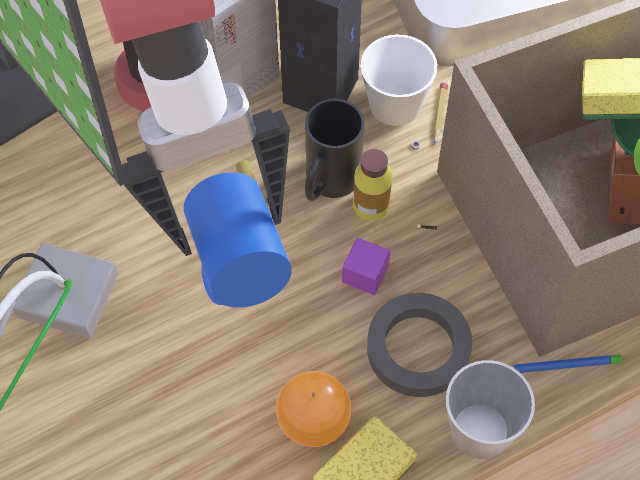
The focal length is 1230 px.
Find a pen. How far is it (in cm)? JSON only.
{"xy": [568, 363], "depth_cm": 134.4}
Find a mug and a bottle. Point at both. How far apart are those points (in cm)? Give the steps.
Mug: pixel (236, 241), depth ≈ 106.6 cm
Bottle: pixel (372, 185), depth ≈ 137.4 cm
Gap in the image plane ≈ 14.5 cm
Depth gap = 137.4 − 106.6 = 30.8 cm
Distance = √(gap in the image plane² + depth gap²) = √(14.5² + 30.8²) = 34.0 cm
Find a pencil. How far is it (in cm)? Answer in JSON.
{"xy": [440, 110], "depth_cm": 150.1}
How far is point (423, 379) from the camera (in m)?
1.32
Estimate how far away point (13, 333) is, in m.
1.37
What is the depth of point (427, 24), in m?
1.49
